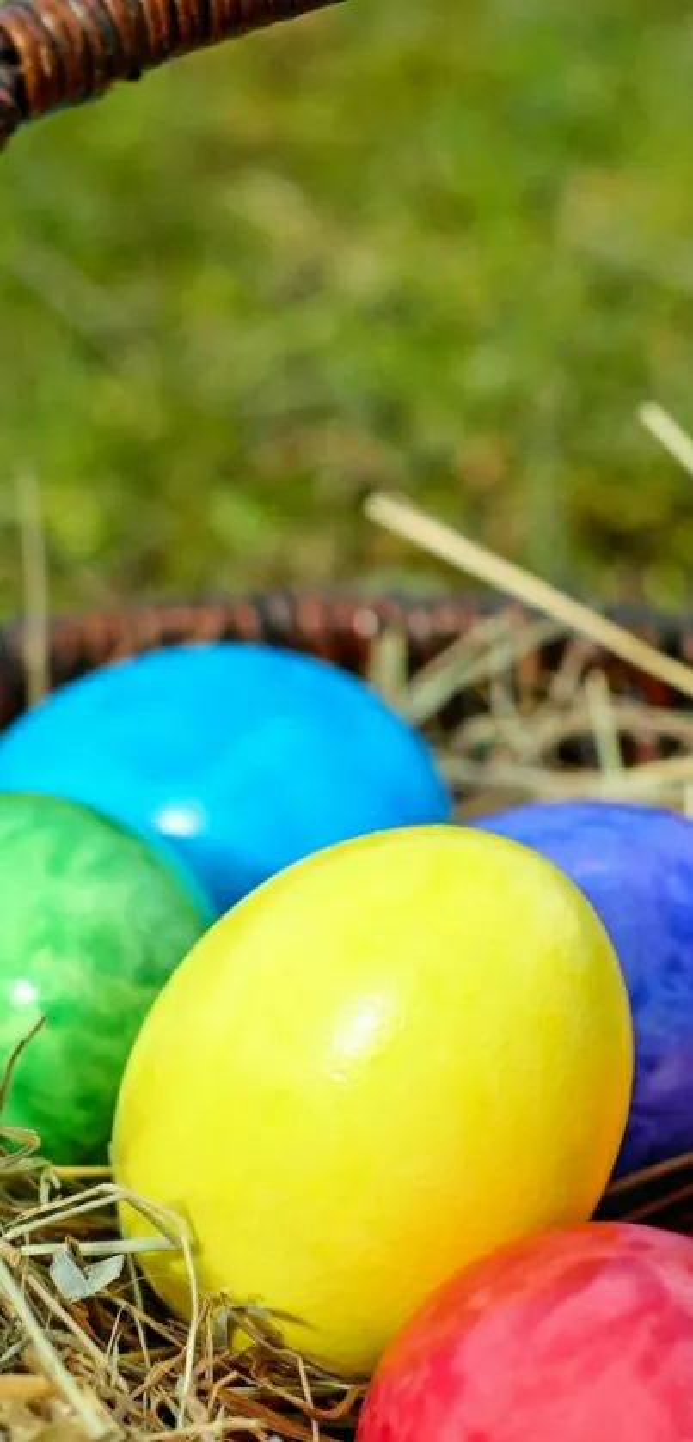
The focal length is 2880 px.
<question>Tell me how wide the yellow egg at column 377, row 1080 is. Reply in plain English.</question>
<answer>Edge to edge, the yellow egg at column 377, row 1080 spans 4.0 centimeters.</answer>
